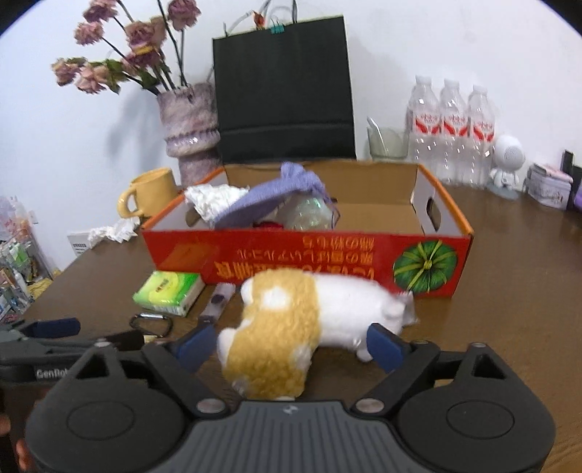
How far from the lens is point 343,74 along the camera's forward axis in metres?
0.357

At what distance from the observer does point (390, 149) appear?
1.527 feet

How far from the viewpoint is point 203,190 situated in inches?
12.87

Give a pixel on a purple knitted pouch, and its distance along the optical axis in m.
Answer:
[273, 193], 0.246 m

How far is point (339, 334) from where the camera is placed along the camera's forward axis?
0.178m

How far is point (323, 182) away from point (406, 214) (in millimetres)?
140

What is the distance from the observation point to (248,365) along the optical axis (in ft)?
0.480

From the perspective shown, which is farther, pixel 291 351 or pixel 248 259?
pixel 248 259

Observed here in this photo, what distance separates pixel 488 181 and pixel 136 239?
2.353 ft

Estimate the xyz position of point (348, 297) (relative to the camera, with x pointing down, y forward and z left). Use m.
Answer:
(0.024, 0.180, -0.038)

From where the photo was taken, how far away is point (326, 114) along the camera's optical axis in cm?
40.8

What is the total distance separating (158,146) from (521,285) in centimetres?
82.4

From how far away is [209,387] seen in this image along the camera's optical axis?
185mm

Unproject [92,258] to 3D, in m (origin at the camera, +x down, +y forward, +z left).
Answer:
(-0.007, 0.387, 0.352)

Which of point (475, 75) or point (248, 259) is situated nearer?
point (248, 259)

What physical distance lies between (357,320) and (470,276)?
0.175 m

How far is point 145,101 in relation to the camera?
56.0 cm

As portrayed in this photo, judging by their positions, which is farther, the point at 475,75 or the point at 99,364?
the point at 475,75
